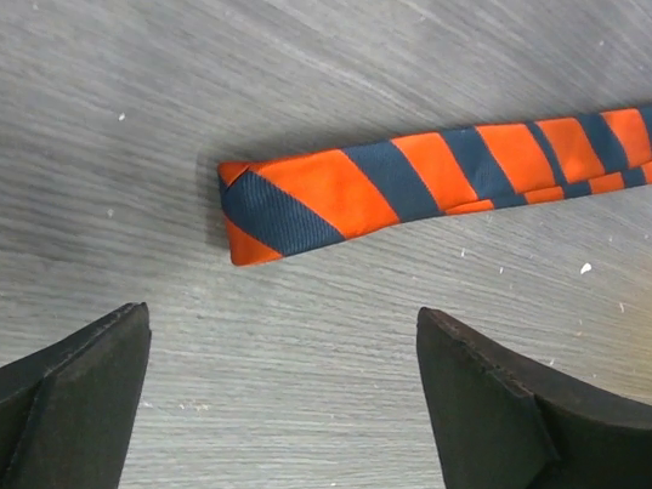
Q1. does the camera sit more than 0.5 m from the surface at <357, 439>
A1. No.

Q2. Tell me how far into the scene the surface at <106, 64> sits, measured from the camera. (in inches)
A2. 6.1 in.

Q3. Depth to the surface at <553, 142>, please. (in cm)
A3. 27.0 cm.

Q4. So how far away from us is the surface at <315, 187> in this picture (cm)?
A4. 18.7 cm.

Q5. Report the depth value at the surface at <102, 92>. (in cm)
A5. 15.5 cm.

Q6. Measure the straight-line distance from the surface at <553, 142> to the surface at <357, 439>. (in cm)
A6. 17.7 cm.

